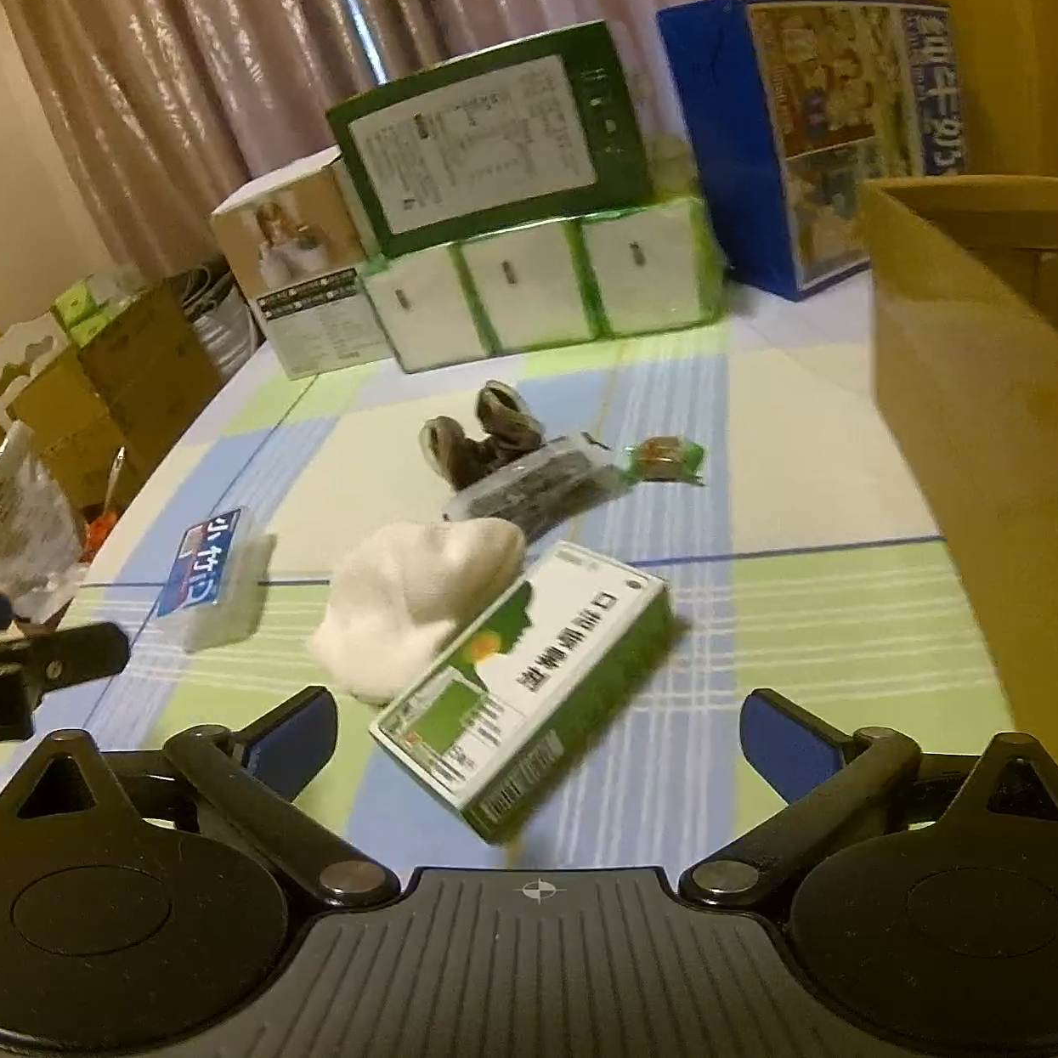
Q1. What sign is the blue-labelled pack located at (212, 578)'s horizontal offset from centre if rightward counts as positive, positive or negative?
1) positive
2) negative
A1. 2

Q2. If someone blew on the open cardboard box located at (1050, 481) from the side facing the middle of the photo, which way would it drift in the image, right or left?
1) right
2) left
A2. 1

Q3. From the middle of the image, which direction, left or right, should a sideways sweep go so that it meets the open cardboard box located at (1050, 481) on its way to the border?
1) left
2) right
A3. 2

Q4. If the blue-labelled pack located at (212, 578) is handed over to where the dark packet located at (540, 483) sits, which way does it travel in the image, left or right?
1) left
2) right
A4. 2

